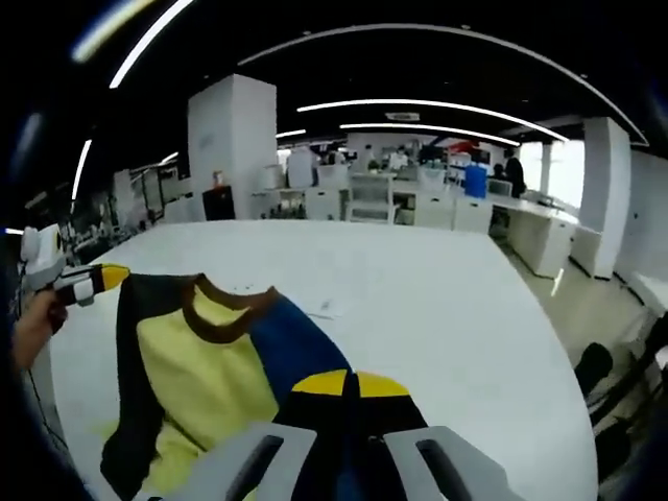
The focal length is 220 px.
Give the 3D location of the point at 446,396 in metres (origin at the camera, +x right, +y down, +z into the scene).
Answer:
(0.131, 0.166, 0.232)

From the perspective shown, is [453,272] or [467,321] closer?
[467,321]

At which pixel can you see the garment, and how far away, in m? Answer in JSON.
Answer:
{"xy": [198, 365], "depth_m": 0.153}

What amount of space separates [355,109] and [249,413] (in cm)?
655.7

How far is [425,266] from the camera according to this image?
0.552 meters

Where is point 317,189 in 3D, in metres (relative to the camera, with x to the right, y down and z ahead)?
(-0.295, -0.841, 2.235)

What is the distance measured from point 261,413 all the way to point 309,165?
2458 mm

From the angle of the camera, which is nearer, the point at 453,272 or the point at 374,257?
the point at 453,272

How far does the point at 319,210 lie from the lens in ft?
7.568

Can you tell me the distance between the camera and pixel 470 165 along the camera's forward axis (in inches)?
75.53

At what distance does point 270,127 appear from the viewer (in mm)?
2786

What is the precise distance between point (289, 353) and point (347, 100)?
5.345m

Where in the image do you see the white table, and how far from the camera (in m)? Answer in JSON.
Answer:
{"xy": [438, 303], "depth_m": 0.414}

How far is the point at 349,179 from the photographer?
2.098 meters

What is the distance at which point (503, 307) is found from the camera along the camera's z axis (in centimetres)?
37.8

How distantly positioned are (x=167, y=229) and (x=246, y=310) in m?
1.531

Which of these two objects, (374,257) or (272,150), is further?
(272,150)

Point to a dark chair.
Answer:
(593, 367)

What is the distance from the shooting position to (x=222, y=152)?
2262 mm

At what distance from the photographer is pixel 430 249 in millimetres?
649
